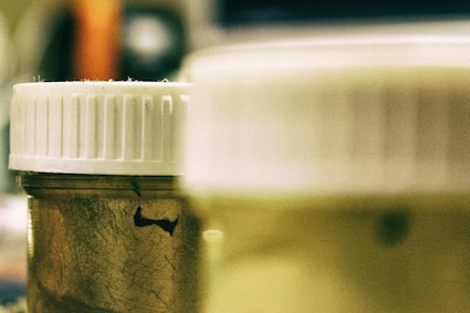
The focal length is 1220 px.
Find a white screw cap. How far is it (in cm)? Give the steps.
Location: (97, 127)
Opposite edges: (11, 129), (184, 125)
Span in the image = √((184 − 11)² + (129 − 125)²) = 173 px
True span ≈ 2.5 cm
Distance from the camera = focal length × true span / span in the image = 1220 × 2.5 / 173 = 17.6 cm
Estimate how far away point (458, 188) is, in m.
0.13
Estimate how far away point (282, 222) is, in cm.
13.3
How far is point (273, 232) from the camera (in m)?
0.13
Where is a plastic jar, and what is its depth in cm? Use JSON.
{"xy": [108, 232], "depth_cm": 17.7}
